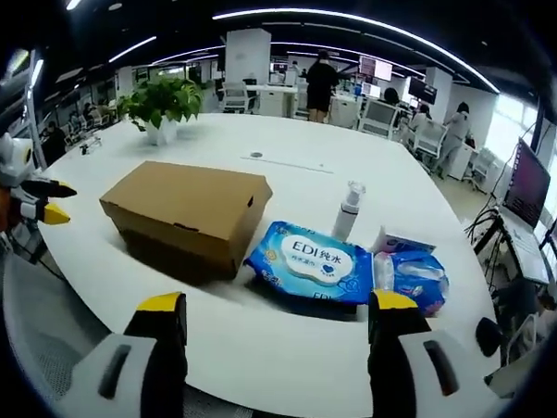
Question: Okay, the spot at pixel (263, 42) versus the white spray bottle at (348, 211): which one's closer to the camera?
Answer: The white spray bottle at (348, 211).

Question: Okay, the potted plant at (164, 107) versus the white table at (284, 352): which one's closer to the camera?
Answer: The white table.

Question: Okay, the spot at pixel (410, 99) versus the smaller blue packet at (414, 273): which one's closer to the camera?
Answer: The smaller blue packet at (414, 273).

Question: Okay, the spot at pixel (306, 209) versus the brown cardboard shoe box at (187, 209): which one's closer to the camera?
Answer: The brown cardboard shoe box at (187, 209).

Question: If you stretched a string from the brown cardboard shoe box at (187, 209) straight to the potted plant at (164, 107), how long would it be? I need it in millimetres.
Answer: 590 mm.

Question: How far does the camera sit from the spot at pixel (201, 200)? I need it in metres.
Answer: 0.270 m.

